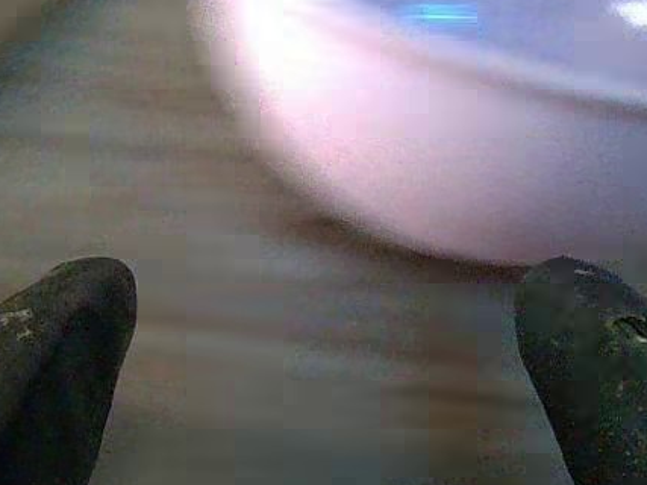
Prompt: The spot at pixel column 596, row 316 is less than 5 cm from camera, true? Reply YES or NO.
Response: NO

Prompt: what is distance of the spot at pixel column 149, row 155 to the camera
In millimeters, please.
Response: around 156 mm

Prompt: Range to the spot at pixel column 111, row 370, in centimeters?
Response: around 9 cm

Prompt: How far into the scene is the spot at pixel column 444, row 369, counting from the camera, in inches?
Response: around 5 in

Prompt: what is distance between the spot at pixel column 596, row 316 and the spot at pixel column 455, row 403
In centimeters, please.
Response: around 4 cm

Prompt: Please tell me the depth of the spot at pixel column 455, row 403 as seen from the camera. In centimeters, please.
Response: around 11 cm

